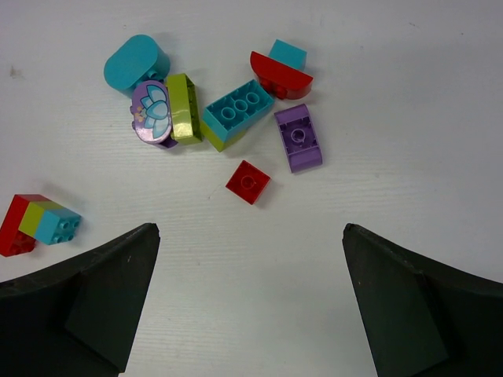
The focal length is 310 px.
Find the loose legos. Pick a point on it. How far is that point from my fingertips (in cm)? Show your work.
Where the fingertips would meet: pixel (248, 230), depth ≈ 14.9 cm
Loose legos: pixel (236, 113), depth ≈ 28.6 cm
Ahead = object depth - fingertip depth = 28.6 - 14.9 = 13.7 cm
Right of the fingertips ≈ -1.1 cm
Down from the fingertips ≈ -8.9 cm
Total distance = √(ahead² + right² + down²) = √(13.7² + (-1.1)² + (-8.9)²) = 16.4 cm
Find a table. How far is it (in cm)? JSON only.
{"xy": [409, 126], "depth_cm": 29.7}
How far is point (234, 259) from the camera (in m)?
0.314
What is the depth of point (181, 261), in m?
0.321
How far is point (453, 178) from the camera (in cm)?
29.0
